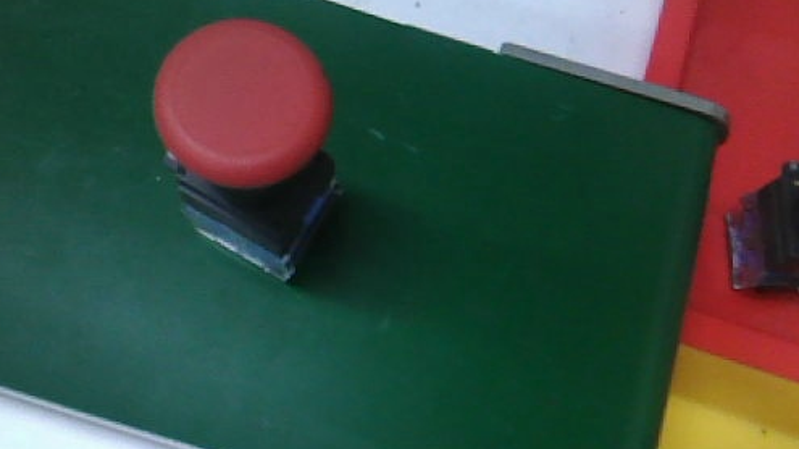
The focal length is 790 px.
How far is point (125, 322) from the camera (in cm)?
23.0
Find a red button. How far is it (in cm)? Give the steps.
Pixel: (241, 89)
Opposite edges: (154, 104), (331, 104)
Size in the image = 331 − 154 = 177 px
Physical size ≈ 3.7 cm
Depth = focal length × physical size ÷ size in the image = 790 × 3.7 ÷ 177 = 16.5 cm
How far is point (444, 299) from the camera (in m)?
0.238
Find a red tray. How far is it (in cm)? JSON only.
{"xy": [769, 25], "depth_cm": 34.7}
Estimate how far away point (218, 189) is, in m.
0.192
